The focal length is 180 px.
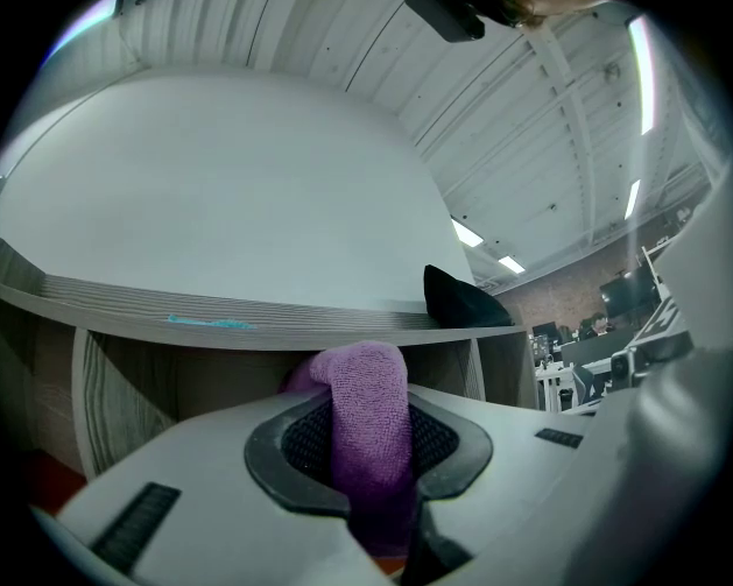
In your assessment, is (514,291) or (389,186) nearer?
(389,186)

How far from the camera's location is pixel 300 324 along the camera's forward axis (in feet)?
0.701

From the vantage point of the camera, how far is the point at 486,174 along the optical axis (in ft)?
5.031

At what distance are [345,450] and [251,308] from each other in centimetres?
18.7

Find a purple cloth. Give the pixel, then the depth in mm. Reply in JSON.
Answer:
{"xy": [368, 439], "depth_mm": 78}

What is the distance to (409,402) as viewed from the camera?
0.284 ft

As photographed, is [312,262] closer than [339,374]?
No

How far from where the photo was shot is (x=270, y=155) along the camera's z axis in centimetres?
30.3

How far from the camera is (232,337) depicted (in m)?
0.075

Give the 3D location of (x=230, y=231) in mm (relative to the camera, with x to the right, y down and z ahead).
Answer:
(-203, -93, 215)

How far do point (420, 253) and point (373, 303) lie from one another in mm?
206

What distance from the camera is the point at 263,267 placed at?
0.226 m

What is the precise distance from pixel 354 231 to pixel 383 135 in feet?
2.357

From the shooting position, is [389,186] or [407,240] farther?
[389,186]

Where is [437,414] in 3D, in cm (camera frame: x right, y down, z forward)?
(3.2, 5.5, 6.7)

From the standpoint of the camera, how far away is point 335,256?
0.290m

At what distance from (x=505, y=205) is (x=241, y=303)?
118.29 inches

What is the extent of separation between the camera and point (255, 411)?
0.061 m
